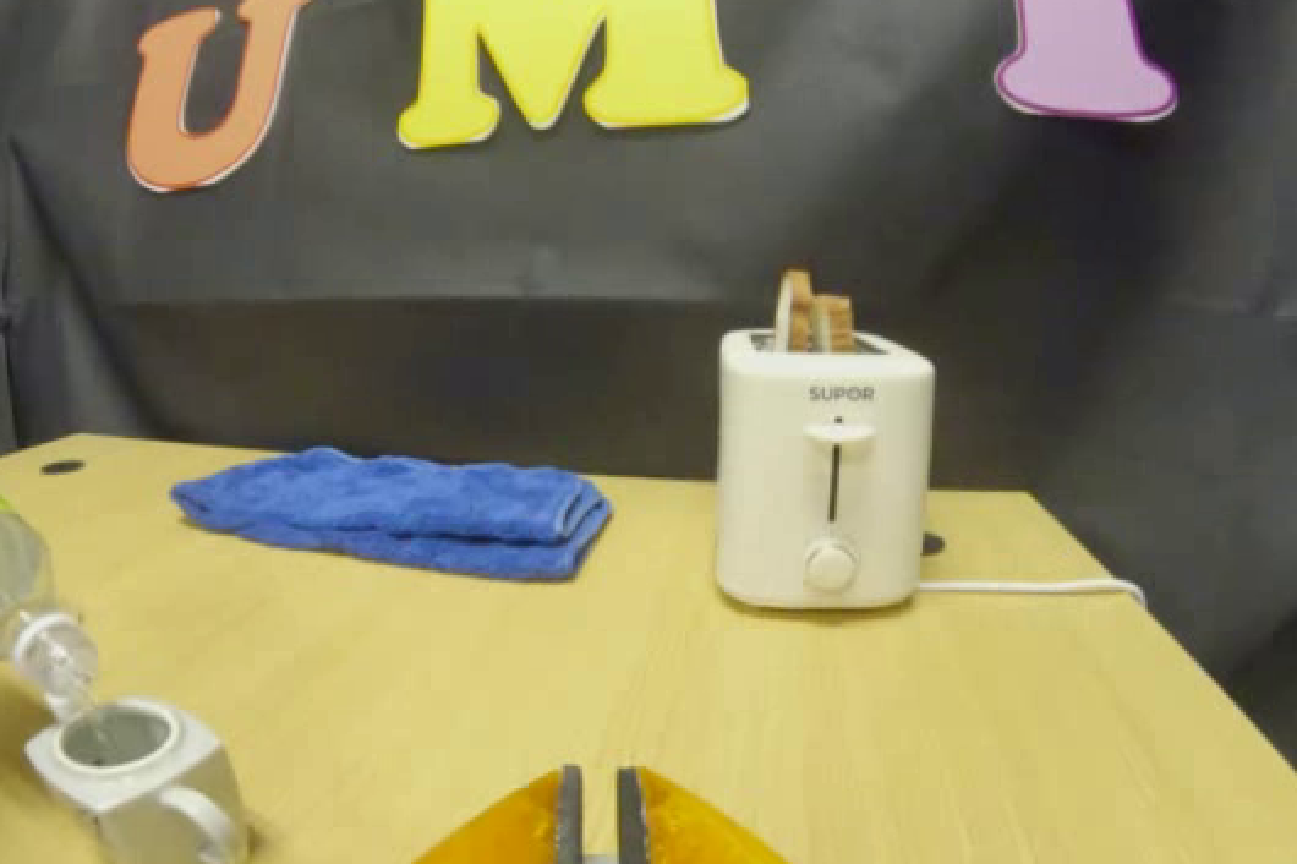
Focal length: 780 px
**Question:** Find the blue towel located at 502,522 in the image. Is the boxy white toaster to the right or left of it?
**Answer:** Right.

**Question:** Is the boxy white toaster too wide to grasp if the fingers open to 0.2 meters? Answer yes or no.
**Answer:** No.

